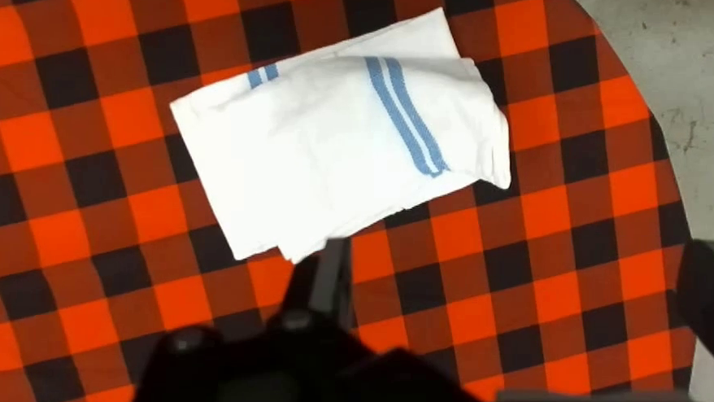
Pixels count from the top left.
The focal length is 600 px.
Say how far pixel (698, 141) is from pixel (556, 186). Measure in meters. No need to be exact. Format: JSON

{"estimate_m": 0.92}

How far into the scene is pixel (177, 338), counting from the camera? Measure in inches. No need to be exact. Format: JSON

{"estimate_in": 4}

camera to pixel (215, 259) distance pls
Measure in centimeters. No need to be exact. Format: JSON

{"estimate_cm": 51}

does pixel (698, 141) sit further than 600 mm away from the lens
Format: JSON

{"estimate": true}

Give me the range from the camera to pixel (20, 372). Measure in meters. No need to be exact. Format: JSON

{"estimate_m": 0.53}

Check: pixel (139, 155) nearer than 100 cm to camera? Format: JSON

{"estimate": true}

